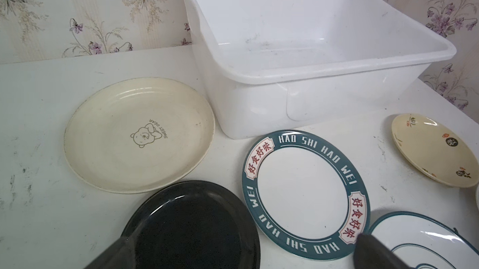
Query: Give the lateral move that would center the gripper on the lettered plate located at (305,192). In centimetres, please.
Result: To be in line with the lettered plate located at (305,192), the fingertips should slide 8.8cm right.
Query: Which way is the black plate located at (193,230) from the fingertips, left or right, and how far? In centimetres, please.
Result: The sideways correction needed to align the end effector with the black plate located at (193,230) is 6.0cm left.
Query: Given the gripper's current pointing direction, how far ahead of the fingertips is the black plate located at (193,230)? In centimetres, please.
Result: The axial distance from the jaws to the black plate located at (193,230) is 12.4cm.
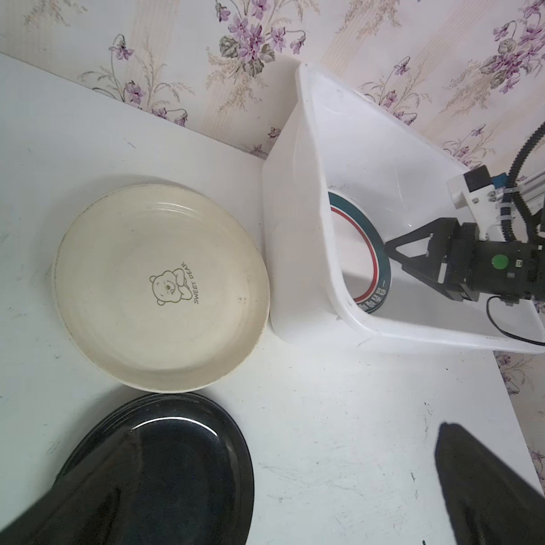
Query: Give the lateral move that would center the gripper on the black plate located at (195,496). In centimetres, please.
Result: To be in line with the black plate located at (195,496), the fingertips should slide 7.8cm left.
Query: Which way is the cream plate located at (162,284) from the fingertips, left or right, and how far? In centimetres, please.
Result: The sideways correction needed to align the end effector with the cream plate located at (162,284) is 12.6cm left.
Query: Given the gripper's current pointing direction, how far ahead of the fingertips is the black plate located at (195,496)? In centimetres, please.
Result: The axial distance from the jaws to the black plate located at (195,496) is 8.8cm.
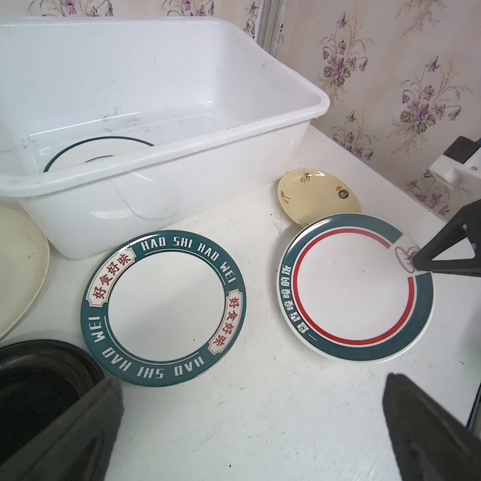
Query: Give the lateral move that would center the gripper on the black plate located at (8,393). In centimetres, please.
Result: To be in line with the black plate located at (8,393), the fingertips should slide 22.0cm left.
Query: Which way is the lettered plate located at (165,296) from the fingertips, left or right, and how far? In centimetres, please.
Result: The sideways correction needed to align the end effector with the lettered plate located at (165,296) is 10.4cm left.
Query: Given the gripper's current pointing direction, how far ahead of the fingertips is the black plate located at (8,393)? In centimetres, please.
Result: The axial distance from the jaws to the black plate located at (8,393) is 9.9cm.
